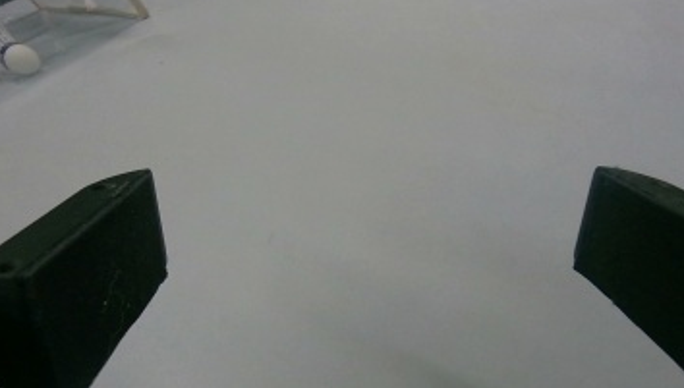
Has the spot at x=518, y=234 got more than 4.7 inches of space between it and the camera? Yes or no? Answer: Yes.
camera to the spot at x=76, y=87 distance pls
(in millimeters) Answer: 352 millimeters.
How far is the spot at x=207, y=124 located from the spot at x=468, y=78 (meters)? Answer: About 0.172 meters, straight-line.
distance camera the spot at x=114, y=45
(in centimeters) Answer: Around 40.9 centimeters.
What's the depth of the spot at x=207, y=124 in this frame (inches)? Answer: 10.9 inches or so.
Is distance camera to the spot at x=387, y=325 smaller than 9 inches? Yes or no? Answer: Yes.
